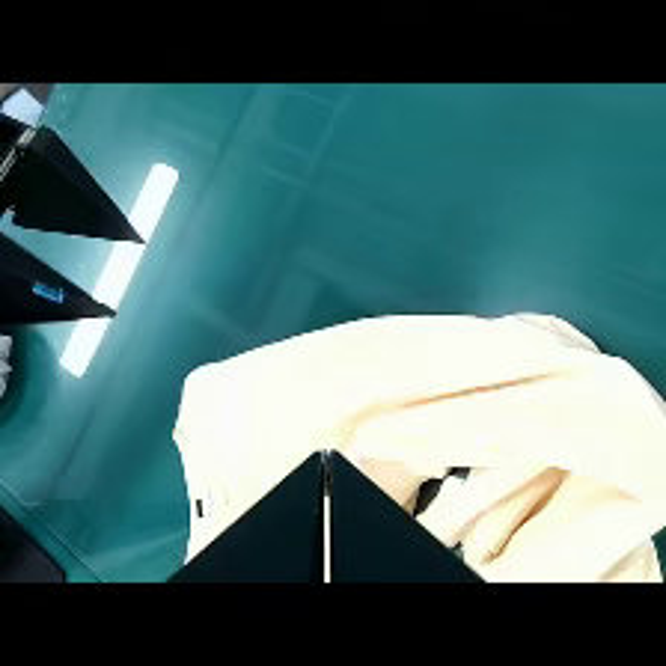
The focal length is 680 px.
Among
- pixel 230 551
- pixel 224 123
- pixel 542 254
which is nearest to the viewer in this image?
pixel 230 551

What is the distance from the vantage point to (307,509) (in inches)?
5.17

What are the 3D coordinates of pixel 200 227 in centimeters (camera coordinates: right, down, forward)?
(-9.2, -14.8, 70.7)

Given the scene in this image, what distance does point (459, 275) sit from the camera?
54.8 centimetres

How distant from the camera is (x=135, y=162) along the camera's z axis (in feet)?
2.53

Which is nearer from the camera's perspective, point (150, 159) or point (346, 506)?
point (346, 506)

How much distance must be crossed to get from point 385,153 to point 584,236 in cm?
19.1

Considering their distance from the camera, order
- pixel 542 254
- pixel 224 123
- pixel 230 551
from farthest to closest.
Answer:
pixel 224 123 → pixel 542 254 → pixel 230 551

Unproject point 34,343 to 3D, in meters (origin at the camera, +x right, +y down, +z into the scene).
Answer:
(-0.306, -0.032, 0.817)

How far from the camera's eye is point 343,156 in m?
0.63

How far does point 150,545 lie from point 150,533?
12mm

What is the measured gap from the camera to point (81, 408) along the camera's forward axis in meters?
0.76

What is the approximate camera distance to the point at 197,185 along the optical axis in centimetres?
71.7

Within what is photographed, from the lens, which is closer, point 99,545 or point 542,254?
point 542,254

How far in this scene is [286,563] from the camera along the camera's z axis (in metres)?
0.11

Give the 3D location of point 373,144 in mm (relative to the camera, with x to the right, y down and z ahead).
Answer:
(75, -202, 611)

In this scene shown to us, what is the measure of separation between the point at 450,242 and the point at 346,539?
0.47 metres

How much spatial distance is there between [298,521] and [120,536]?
24.57 inches

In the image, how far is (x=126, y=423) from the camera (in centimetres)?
72.4

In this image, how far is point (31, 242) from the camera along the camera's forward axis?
2.773 ft

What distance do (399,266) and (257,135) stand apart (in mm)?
220

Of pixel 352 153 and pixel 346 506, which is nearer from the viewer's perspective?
pixel 346 506

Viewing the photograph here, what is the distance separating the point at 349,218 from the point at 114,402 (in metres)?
0.32
